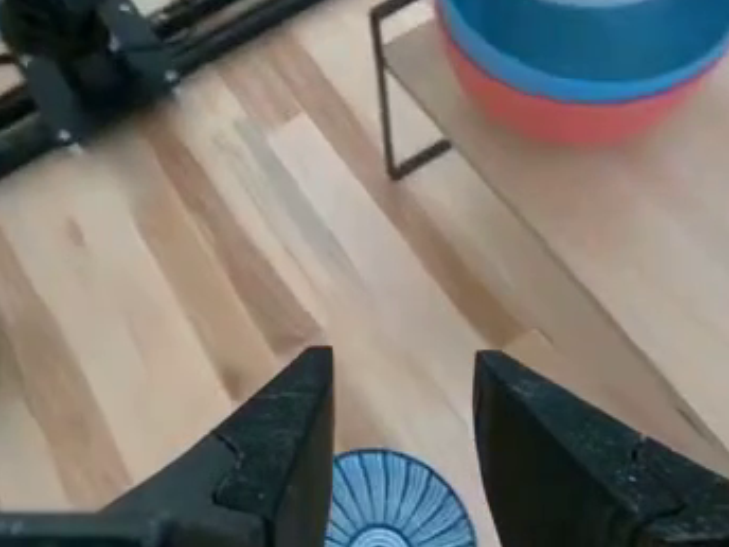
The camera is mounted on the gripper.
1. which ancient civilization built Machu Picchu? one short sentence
The Inca built Machu Picchu.
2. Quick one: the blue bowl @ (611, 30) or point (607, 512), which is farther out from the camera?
blue bowl @ (611, 30)
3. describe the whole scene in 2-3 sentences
The camera looks past two black gripper fingers at a wood surface with light and dark strips, with a round blue patterned item at the bottom. At the upper right, a blue bowl sits inside a red one on a wooden shelf with a thin dark metal leg. Black hardware with bolts is visible at the upper left.
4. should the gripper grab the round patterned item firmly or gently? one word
Gently
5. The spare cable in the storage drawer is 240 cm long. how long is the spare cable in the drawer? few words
240 cm
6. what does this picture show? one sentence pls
A black two-finger gripper is over a wooden surface, with a round blue patterned item between its fingers and stacked bowls on a raised wooden shelf.
